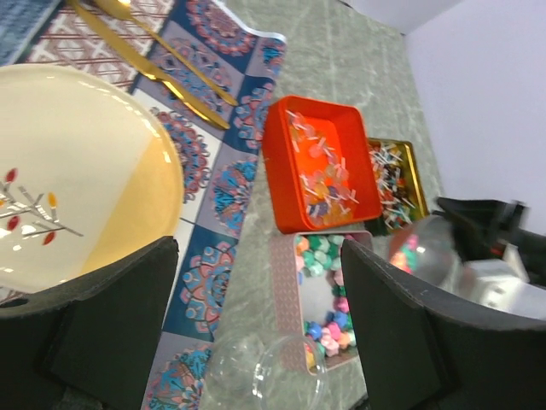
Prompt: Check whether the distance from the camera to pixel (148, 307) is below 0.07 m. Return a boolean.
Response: False

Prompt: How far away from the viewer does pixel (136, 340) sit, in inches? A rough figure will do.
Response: About 4 in.

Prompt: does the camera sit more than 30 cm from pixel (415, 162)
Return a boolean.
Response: True

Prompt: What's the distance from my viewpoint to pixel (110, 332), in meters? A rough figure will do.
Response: About 0.09 m.

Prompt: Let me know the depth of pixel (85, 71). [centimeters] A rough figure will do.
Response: About 33 cm.

